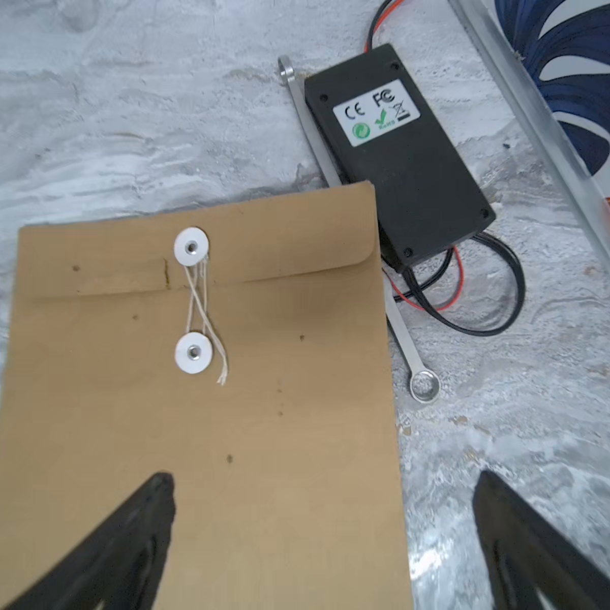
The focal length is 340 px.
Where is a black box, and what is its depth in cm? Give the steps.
Position in the image: (398, 158)
Endpoints: (348, 60), (446, 249)
Span in pixels = √((446 - 348)² + (249 - 60)²) = 213 px
Physical span ≈ 14.3 cm
Depth = focal length × physical span / span in pixels = 340 × 14.3 / 213 = 22.8 cm
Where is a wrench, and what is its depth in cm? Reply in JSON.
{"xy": [421, 388], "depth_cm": 21.9}
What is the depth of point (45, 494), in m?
0.202
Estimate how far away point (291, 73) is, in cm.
25.1
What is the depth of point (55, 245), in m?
0.233
